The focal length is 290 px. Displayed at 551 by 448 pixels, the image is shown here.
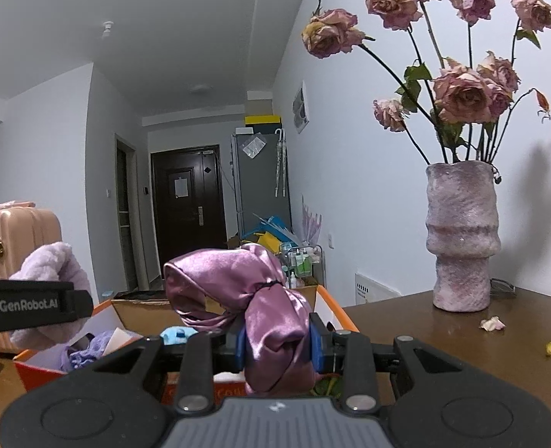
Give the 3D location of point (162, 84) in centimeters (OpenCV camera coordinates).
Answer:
(-145.6, -184.3, 319.1)

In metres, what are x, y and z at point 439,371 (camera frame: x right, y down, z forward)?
(0.049, 0.043, 0.067)

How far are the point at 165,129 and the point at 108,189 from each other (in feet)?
6.58

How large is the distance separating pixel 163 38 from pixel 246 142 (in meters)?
1.44

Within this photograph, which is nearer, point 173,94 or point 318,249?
point 318,249

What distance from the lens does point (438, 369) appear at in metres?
0.07

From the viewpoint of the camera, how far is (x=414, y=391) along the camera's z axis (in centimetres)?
5.3

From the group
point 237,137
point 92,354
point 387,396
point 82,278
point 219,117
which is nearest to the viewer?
point 82,278

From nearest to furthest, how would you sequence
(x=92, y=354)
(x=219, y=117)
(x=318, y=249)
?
(x=92, y=354) < (x=318, y=249) < (x=219, y=117)

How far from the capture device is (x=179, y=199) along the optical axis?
4530 mm

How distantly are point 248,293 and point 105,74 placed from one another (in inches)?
139.61

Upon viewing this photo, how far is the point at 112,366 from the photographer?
0.07 m

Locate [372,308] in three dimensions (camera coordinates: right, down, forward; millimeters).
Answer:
(170, 145, 466)

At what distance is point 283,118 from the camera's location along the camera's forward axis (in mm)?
2903

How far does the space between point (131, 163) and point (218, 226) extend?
1767 millimetres

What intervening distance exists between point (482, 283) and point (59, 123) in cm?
327.7

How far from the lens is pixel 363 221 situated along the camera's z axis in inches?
51.53

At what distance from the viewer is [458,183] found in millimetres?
366

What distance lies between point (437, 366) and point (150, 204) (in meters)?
4.80

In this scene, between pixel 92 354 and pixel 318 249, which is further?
pixel 318 249

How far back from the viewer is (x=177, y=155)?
4.50 m

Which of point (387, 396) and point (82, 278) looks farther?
point (387, 396)

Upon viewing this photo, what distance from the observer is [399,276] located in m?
1.01
